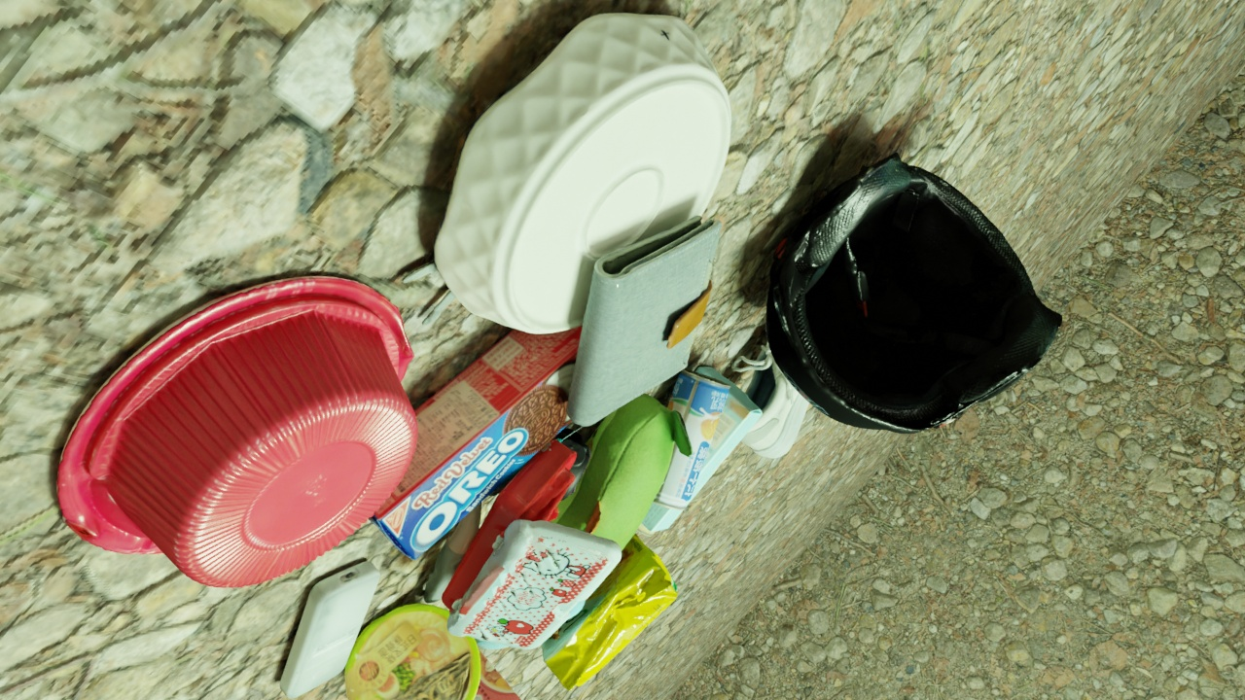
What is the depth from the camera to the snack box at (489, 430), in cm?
59.8
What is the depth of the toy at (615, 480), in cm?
83.7
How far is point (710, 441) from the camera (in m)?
0.926
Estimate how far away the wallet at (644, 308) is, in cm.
57.1
